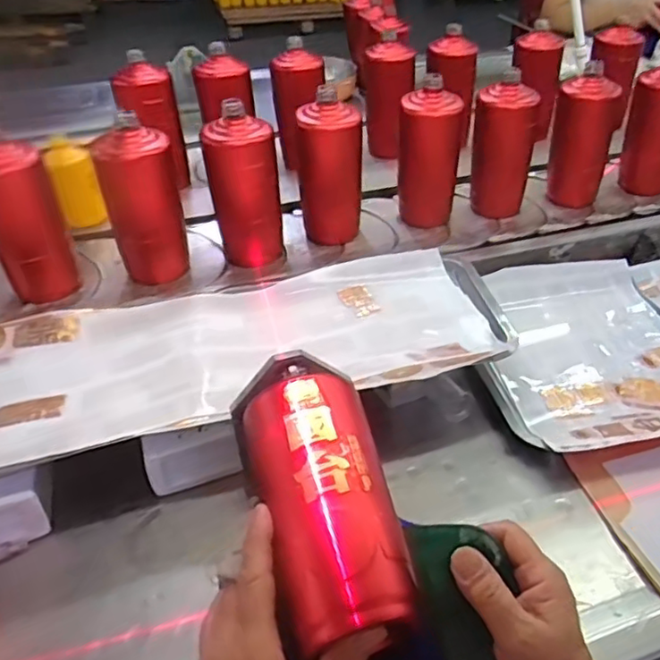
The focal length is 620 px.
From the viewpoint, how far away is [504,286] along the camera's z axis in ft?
2.45

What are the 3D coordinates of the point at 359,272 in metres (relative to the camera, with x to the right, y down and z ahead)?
(0.036, -0.067, 0.712)

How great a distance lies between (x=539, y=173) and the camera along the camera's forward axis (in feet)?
2.97

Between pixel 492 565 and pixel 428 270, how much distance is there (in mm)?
400

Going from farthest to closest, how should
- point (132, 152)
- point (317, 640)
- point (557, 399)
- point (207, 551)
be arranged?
1. point (132, 152)
2. point (557, 399)
3. point (207, 551)
4. point (317, 640)

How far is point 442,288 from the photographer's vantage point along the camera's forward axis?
0.68 m

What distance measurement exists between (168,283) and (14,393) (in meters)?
0.24

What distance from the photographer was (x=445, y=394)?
1.922 ft

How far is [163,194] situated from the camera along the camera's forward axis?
2.346ft

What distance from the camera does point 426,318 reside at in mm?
641

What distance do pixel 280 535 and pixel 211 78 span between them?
72.0 cm

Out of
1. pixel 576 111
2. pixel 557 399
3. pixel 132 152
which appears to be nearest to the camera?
pixel 557 399

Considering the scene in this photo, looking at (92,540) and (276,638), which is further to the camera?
(92,540)

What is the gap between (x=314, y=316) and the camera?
25.65 inches

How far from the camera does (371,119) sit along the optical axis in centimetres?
100.9

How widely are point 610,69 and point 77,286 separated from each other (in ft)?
3.07

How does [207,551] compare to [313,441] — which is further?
[207,551]

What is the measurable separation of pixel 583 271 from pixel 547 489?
0.34 m

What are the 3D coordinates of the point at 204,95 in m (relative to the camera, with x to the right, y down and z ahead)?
(-0.180, -0.342, 0.909)

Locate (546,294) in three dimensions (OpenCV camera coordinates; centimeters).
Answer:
(26.6, -4.3, 73.1)

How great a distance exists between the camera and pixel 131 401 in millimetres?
560

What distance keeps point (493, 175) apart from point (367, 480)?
575 mm

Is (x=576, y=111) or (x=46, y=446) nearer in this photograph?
(x=46, y=446)
